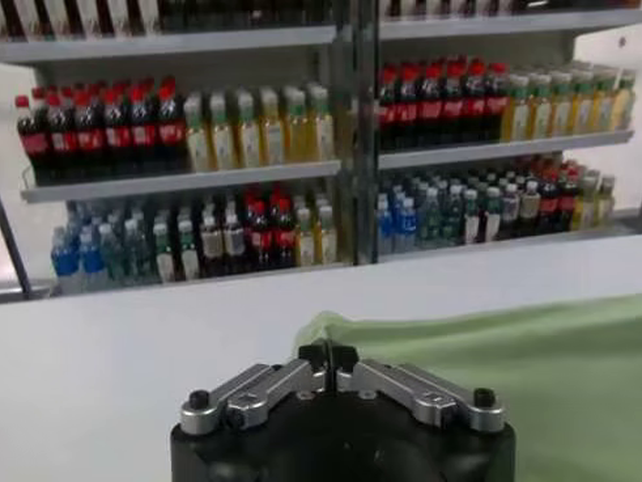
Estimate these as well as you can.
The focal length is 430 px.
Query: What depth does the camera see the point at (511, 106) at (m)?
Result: 1.32
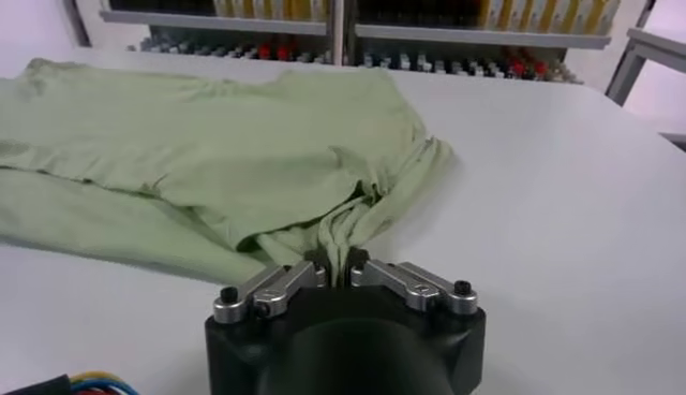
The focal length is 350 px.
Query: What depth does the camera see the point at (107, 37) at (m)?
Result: 2.03
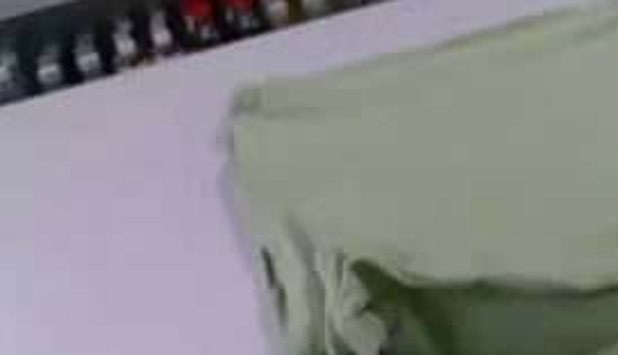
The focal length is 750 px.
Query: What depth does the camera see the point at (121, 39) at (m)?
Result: 1.37
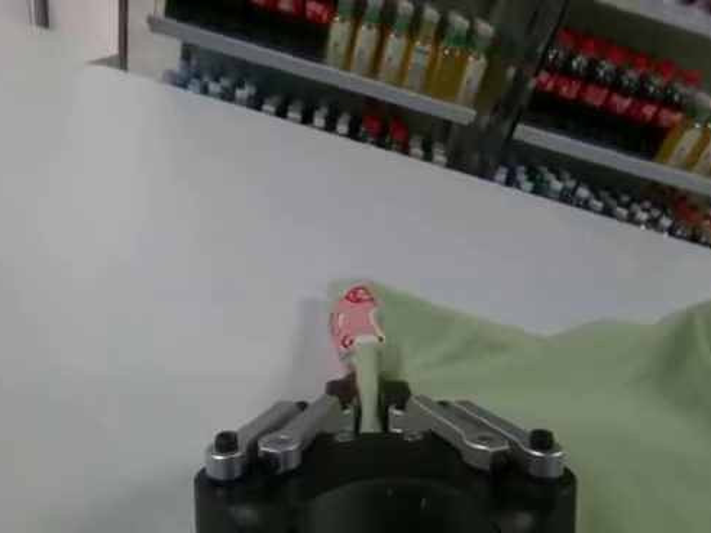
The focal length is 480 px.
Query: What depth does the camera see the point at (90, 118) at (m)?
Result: 0.41
